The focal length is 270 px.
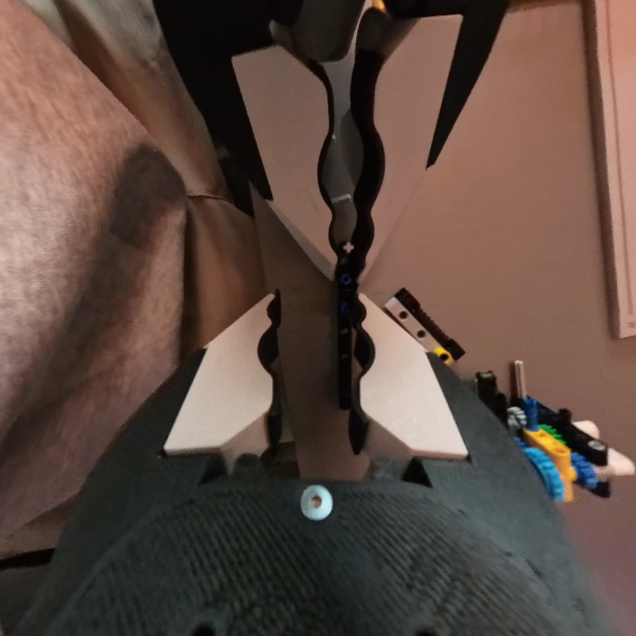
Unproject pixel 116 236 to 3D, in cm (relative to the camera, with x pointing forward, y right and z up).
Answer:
(13.7, -10.4, 4.2)

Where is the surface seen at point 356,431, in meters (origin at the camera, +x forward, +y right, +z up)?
(0.077, 0.011, -0.032)

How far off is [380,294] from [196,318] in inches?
4.91

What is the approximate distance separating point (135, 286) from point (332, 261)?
0.372 ft

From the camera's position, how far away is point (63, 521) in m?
0.226

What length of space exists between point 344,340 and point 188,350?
0.110 m

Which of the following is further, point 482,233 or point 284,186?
point 482,233

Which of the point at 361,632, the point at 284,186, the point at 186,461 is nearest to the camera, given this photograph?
the point at 361,632

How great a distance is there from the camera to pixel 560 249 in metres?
0.154

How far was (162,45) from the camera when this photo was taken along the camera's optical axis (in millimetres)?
179

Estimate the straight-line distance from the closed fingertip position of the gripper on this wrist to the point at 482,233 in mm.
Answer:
102

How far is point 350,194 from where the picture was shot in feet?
0.512

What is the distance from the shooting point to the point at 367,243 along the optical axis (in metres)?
0.124

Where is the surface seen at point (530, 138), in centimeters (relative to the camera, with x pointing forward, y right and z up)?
(14.6, 11.6, 9.8)

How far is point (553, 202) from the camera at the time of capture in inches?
5.93

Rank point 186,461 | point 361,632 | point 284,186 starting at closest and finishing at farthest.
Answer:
point 361,632 → point 186,461 → point 284,186

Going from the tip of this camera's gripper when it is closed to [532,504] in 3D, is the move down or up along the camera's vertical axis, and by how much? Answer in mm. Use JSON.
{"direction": "down", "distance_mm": 52}

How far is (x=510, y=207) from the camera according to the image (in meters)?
0.152

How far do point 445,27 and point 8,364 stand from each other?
173mm

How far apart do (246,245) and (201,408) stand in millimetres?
138

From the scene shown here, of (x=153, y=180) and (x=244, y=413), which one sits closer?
(x=244, y=413)

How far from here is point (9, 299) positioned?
3.56 inches

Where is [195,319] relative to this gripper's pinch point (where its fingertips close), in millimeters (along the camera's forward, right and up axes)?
(32, -85, -15)

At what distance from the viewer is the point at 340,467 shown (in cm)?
18.5

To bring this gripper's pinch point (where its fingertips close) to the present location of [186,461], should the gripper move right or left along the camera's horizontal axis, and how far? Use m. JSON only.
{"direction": "left", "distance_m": 0.030}

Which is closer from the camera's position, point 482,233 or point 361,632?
point 361,632

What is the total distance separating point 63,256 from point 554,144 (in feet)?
0.795
